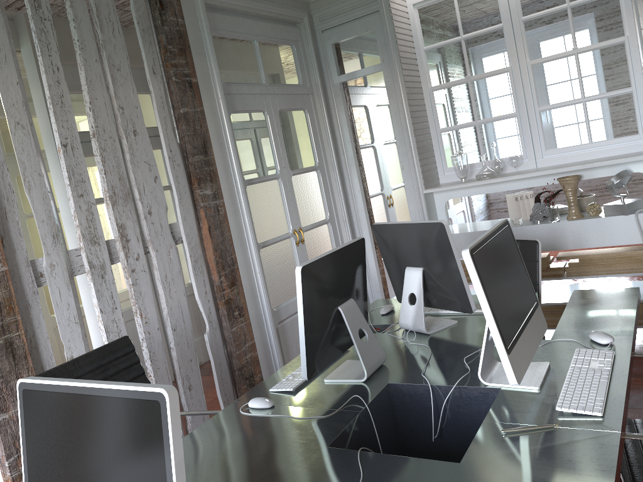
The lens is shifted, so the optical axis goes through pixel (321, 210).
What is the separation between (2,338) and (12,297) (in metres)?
0.16

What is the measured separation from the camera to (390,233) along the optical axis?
2.54 metres

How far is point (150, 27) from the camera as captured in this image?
9.79 ft

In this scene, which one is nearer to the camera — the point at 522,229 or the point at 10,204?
the point at 10,204

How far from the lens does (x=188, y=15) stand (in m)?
3.17

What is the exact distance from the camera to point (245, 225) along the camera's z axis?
335 centimetres

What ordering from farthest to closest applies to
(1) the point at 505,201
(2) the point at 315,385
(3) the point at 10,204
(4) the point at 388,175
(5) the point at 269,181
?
(1) the point at 505,201 > (4) the point at 388,175 > (5) the point at 269,181 > (3) the point at 10,204 > (2) the point at 315,385

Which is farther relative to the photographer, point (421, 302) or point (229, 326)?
point (229, 326)

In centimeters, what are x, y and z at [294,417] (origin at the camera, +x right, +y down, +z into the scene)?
(-9, 69, 185)

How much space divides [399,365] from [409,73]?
2599 mm

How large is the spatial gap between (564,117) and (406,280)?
2.12 metres

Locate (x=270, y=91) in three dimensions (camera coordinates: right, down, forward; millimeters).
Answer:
(-346, -813, 3811)

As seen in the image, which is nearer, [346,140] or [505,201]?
[346,140]

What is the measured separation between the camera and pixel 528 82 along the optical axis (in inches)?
154

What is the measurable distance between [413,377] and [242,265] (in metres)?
1.56

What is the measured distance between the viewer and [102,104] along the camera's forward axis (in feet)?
8.75

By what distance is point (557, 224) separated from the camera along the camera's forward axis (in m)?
3.66

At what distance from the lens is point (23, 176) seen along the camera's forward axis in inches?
90.6

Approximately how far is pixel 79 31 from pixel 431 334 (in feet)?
6.97

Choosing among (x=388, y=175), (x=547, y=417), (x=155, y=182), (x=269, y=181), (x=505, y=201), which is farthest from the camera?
(x=505, y=201)

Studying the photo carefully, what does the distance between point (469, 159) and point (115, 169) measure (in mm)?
2644

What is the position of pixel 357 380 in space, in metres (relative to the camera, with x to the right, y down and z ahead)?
(0.13, 0.62, 2.04)

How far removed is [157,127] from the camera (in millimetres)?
4911
